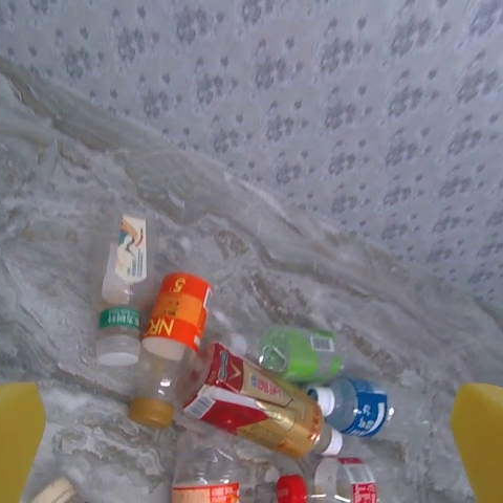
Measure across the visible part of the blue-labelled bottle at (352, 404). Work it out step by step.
Real size ≈ 7.8 cm
Edge pixels: (326, 387), (382, 424)
Apparent size = √((382 - 326)² + (424 - 387)²) = 67 px
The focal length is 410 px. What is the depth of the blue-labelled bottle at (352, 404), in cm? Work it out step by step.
Distance from the camera = focal length · real size / apparent size = 410 · 7.8 / 67 = 47.7 cm
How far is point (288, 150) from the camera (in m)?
0.634
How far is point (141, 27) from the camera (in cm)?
51.4
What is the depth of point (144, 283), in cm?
41.5
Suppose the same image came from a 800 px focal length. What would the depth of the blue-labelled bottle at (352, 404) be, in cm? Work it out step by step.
Distance from the camera = focal length · real size / apparent size = 800 · 7.8 / 67 = 93.1 cm
